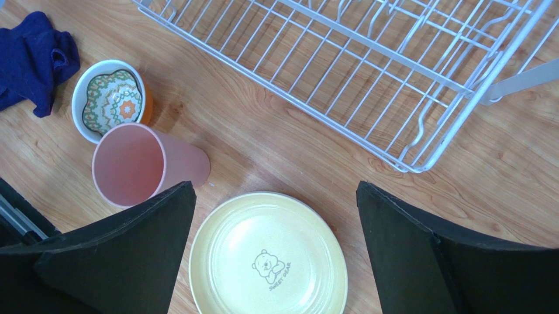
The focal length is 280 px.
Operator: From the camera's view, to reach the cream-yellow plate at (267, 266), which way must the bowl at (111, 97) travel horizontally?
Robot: Right
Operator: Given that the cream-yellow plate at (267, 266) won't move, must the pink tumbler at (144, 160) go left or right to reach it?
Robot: Right
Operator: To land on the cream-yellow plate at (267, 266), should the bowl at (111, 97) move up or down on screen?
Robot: Down
